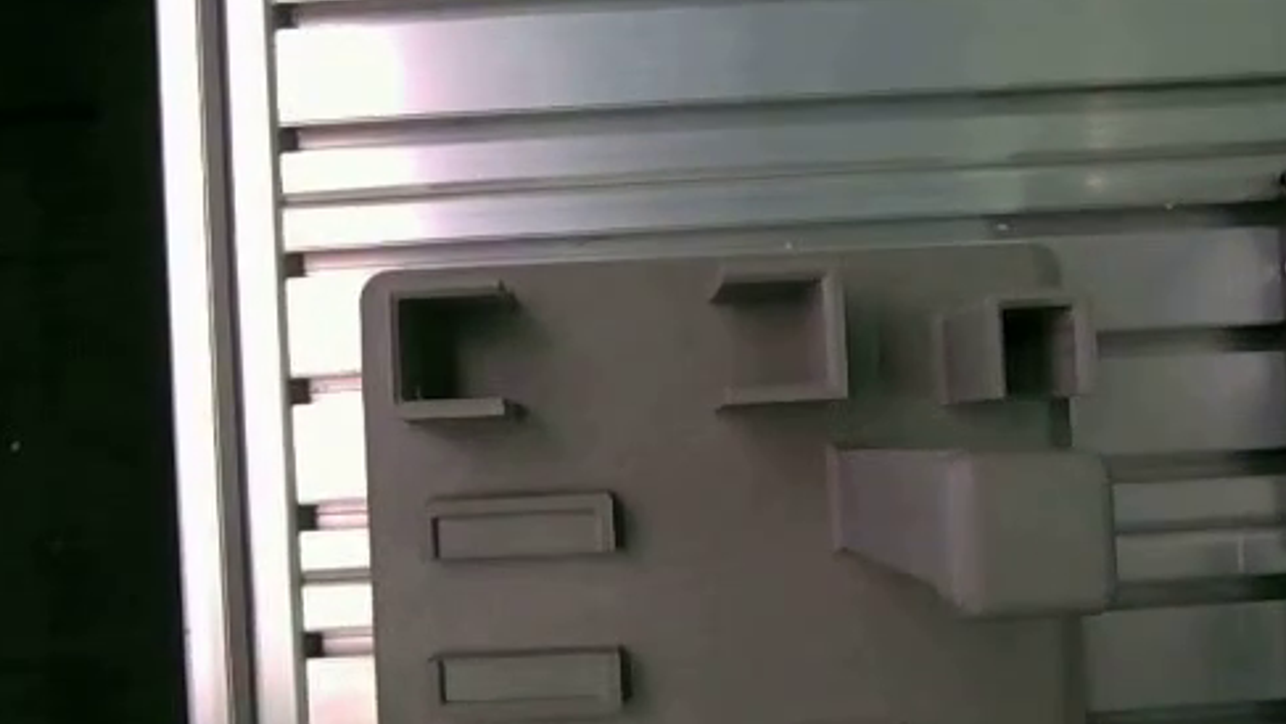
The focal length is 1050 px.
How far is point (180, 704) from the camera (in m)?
1.133
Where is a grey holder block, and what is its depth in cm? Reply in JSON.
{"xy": [1004, 535], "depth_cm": 18.3}
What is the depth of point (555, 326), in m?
0.324
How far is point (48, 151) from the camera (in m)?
1.159
